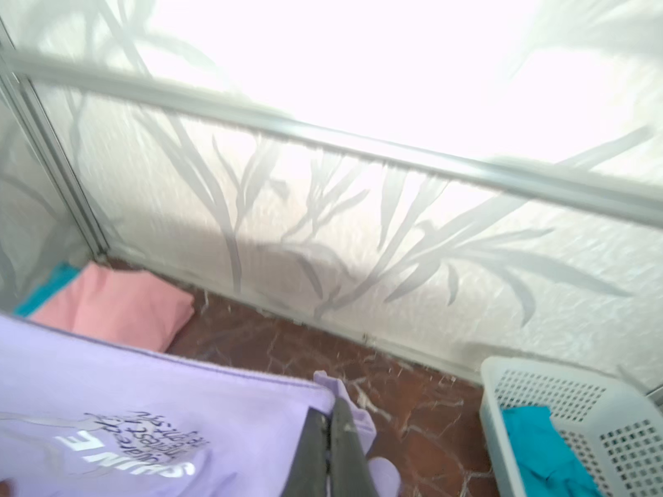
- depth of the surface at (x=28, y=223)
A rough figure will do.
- about 57 cm
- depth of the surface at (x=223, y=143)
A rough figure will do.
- about 47 cm
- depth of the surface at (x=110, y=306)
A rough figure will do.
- about 50 cm
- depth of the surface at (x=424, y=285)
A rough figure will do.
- about 52 cm
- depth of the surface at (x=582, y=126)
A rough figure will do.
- about 33 cm
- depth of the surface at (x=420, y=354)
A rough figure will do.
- about 59 cm
